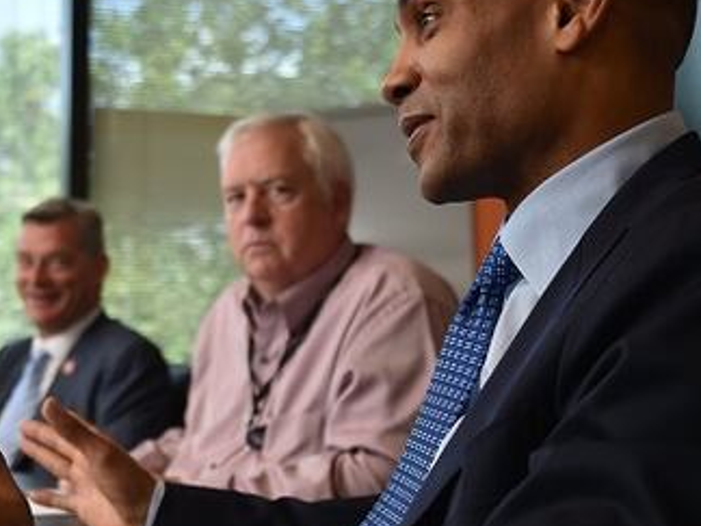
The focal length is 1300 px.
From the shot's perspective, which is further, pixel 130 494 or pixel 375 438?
pixel 375 438

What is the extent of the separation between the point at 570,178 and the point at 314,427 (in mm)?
1435

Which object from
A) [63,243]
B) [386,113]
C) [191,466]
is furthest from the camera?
[386,113]

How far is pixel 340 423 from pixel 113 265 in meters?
2.59

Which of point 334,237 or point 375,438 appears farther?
point 334,237

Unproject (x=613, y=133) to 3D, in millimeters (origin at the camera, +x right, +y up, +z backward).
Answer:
(236, 116, -1187)

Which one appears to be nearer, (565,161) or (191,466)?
(565,161)

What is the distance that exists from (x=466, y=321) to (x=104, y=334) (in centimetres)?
240

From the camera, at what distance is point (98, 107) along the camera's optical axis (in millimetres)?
4863

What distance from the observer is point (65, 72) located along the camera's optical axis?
4.84m

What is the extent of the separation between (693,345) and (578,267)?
196 millimetres

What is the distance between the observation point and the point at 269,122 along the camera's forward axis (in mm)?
3005

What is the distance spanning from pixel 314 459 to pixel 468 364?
1148 mm

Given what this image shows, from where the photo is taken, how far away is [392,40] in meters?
5.23

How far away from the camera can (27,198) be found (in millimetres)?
4828

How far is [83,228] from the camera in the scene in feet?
12.5

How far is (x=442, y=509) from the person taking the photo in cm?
103

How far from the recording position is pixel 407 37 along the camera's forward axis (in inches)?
50.9

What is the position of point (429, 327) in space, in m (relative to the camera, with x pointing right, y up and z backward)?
(0.15, -0.12, -2.50)

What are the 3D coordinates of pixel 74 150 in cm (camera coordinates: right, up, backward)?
(-102, 42, -480)

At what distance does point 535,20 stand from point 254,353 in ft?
5.62

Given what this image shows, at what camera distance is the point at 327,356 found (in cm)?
256

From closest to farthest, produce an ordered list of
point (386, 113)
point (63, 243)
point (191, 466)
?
1. point (191, 466)
2. point (63, 243)
3. point (386, 113)
